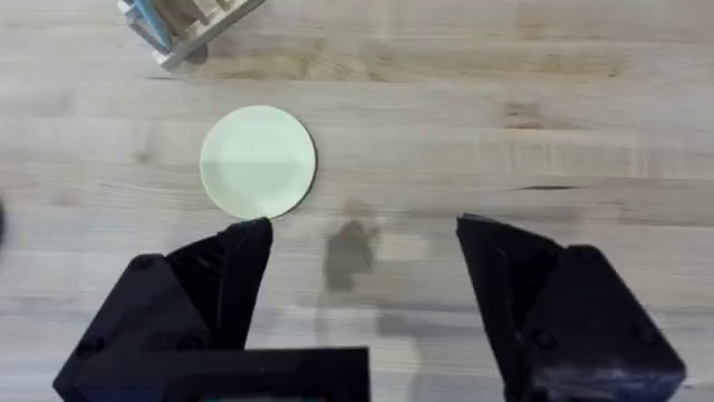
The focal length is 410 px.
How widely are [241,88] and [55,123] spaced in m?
0.198

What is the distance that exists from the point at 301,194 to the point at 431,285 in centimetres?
15.2

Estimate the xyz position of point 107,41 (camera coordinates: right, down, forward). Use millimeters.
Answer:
(-269, -162, 431)

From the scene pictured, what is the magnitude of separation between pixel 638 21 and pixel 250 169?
1.370 feet

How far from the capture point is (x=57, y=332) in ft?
1.313

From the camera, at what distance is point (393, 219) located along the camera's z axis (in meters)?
0.400

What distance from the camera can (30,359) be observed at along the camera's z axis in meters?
0.398

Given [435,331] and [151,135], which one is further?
[151,135]

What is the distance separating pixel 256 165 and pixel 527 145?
0.269 metres

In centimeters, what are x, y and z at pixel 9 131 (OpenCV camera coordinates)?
(-36.8, -6.7, 42.5)

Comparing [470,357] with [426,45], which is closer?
[470,357]

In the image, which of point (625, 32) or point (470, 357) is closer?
point (470, 357)

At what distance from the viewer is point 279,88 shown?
41.8 cm

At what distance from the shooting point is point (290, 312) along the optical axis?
39.4 cm

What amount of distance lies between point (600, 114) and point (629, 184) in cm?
7.4

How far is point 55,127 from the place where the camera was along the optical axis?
1.388ft

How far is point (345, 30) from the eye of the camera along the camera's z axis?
42.2 cm

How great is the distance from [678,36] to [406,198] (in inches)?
12.52

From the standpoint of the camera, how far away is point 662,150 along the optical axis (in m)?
0.396

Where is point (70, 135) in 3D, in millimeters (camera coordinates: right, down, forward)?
(-301, -61, 422)

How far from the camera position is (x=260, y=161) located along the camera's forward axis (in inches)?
15.96
